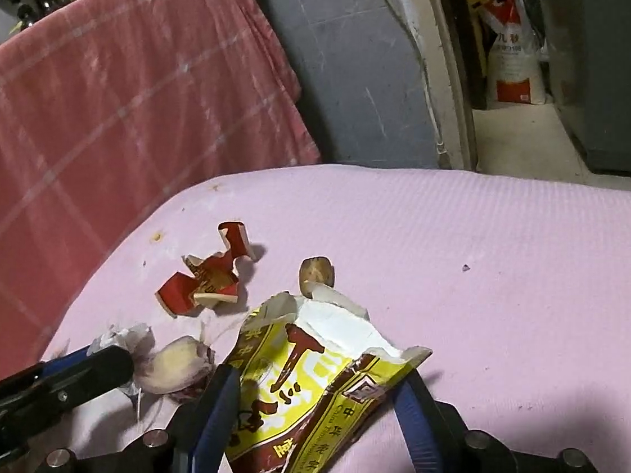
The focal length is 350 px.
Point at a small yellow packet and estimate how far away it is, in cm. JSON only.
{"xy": [316, 368], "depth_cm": 10.7}
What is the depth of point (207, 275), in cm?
18.0
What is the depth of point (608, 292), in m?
0.100
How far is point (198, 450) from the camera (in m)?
0.075
